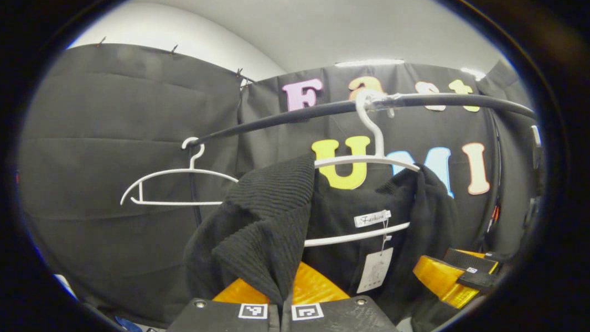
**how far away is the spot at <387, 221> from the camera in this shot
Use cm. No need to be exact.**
About 23 centimetres from the camera.

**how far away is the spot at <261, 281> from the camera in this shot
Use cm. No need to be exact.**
About 8 centimetres from the camera.

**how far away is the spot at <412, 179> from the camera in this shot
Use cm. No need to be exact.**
About 23 centimetres from the camera.

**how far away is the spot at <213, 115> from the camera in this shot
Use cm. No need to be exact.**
About 110 centimetres from the camera.

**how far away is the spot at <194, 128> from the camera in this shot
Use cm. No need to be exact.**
About 96 centimetres from the camera.

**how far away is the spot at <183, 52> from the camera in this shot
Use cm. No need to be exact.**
About 97 centimetres from the camera.

